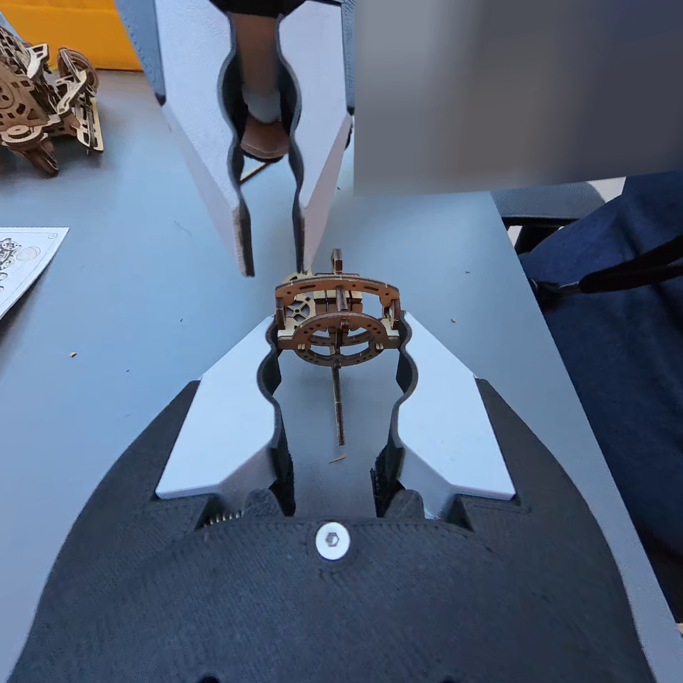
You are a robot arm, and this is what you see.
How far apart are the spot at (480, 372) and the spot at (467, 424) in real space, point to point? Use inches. 4.6 in
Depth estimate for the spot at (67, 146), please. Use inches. 10.7 in
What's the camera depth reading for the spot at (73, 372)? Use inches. 6.7 in
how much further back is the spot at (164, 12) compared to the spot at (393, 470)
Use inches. 0.9 in
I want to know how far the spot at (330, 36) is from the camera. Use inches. 4.4 in
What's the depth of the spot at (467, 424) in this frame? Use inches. 3.0 in
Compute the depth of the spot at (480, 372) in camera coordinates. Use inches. 7.1 in
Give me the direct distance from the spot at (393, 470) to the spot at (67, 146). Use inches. 15.7 in
